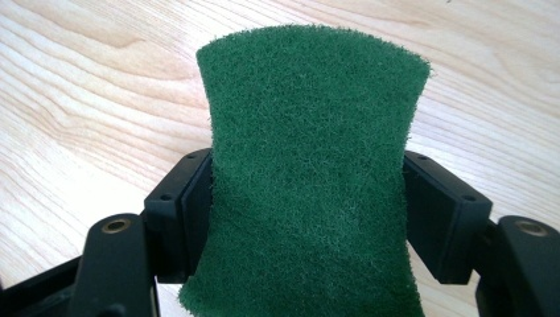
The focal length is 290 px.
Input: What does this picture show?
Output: A dark green scouring pad sits between the two black jaws of a gripper, above a pale wood-grain surface.
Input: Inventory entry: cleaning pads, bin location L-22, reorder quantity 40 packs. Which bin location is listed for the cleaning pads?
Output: The listed bin location is L-22.
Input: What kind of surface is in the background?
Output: A light wood-grain surface
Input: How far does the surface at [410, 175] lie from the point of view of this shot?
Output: 8.4 cm.
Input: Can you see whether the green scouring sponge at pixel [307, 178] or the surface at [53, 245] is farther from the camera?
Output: The surface at [53, 245].
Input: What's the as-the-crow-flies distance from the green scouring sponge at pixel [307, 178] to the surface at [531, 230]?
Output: 5.3 cm.
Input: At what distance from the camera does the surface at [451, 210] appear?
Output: 6.9 cm.
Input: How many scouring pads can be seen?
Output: Just one
